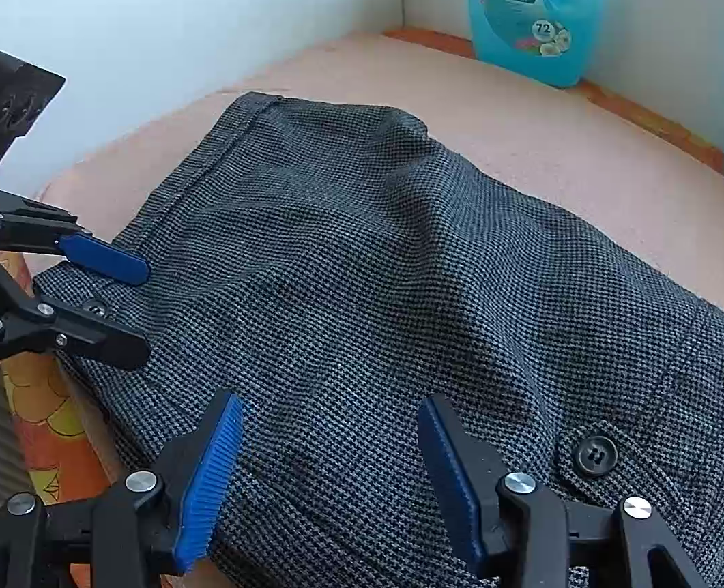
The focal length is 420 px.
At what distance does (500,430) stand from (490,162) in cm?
21.1

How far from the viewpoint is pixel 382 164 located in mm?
251

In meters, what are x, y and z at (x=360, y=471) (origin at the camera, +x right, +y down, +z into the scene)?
(0.000, 0.062, 0.138)

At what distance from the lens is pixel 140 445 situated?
0.143 metres

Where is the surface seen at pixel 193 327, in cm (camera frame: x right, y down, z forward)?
(-7.8, 1.6, 18.3)

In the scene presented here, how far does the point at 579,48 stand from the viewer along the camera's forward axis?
1.195ft

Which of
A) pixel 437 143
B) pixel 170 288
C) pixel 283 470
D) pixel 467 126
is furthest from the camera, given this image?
pixel 467 126

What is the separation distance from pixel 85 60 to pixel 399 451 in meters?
0.414

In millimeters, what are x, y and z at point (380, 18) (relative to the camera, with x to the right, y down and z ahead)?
(35, -397, 512)

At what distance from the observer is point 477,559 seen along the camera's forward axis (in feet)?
0.203

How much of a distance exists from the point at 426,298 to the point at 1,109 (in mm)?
197

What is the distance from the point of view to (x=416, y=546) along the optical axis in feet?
0.388

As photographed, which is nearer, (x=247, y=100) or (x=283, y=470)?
(x=283, y=470)

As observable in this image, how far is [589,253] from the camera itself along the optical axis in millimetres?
196

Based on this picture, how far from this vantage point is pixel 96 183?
1.033 feet

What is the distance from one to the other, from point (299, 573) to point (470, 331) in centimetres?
11.3

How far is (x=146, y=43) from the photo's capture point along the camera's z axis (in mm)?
325

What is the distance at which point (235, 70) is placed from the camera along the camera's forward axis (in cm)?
41.6

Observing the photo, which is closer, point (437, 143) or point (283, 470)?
point (283, 470)

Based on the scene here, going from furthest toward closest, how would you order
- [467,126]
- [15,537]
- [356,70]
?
[356,70], [467,126], [15,537]

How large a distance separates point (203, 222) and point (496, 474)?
20.6cm

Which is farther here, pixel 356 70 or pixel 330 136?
pixel 356 70

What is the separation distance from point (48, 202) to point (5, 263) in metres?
0.076
